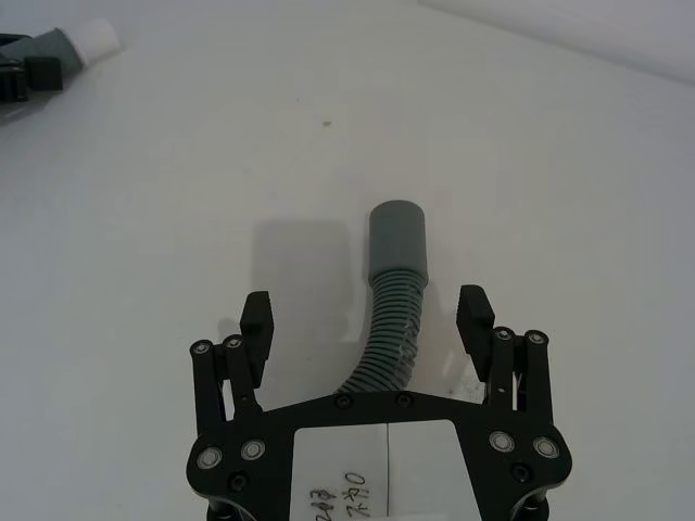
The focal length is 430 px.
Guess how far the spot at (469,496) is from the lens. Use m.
~0.096 meters.

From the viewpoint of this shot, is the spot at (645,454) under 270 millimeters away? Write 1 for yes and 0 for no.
1

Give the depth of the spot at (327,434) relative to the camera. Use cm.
~11.1 centimeters.

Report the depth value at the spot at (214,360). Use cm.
~14.8 centimeters.

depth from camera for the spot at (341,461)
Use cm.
~10.4 centimeters.

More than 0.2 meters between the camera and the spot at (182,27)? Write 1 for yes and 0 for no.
1

